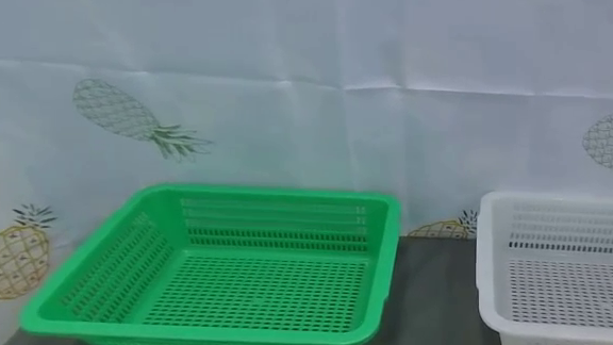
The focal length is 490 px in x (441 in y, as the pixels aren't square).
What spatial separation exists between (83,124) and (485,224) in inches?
20.69

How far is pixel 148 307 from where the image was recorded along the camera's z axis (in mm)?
668

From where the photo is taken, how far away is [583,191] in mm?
605

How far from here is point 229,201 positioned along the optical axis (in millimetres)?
728

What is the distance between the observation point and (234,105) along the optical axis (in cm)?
63.9

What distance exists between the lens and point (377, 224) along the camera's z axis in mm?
623

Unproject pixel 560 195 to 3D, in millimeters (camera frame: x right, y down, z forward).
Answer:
(345, 31, 616)

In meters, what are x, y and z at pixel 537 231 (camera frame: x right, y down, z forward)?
(0.320, 0.090, 0.633)

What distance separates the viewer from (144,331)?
54.7 centimetres

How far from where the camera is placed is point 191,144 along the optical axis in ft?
2.306

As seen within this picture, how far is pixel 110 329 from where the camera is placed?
55.5 cm

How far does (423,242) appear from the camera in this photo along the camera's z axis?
710mm

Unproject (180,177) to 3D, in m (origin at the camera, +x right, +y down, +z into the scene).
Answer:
(-0.164, 0.012, 0.757)
